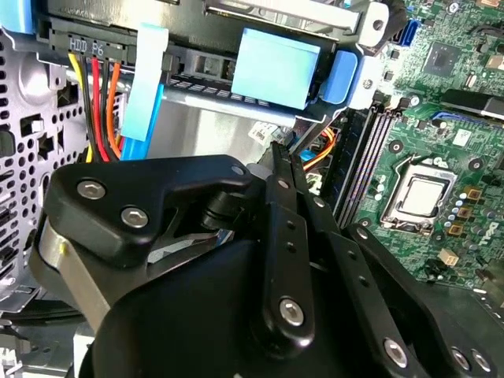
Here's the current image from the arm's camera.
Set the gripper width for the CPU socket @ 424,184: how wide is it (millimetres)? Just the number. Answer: 49
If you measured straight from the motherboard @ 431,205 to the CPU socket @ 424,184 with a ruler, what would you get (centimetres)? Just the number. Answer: 2.2
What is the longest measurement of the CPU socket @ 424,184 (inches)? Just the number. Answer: 2.7
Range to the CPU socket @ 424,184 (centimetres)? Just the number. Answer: 27.0
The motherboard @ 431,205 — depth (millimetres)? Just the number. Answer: 276
